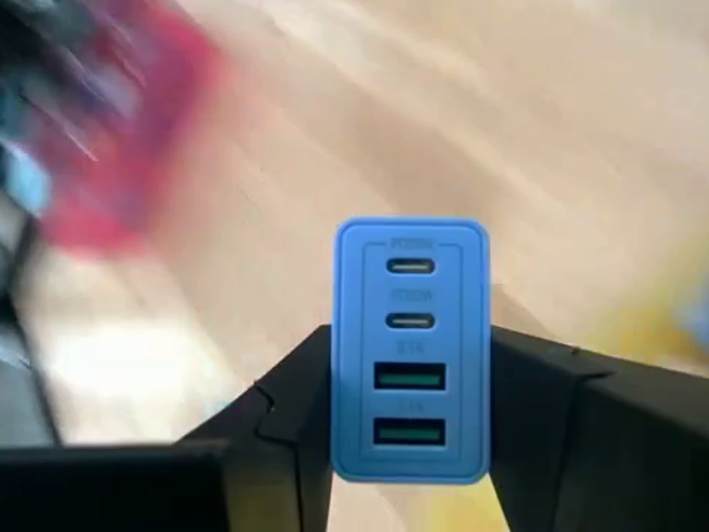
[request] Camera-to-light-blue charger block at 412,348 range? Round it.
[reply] 3 inches
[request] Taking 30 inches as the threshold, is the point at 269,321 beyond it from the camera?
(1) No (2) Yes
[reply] 1
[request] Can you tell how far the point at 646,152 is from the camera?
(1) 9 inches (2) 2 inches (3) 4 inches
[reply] 1
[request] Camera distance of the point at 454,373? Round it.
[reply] 3 inches
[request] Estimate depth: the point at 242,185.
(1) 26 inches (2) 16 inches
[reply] 2
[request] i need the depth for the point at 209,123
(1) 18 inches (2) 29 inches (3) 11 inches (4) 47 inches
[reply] 1
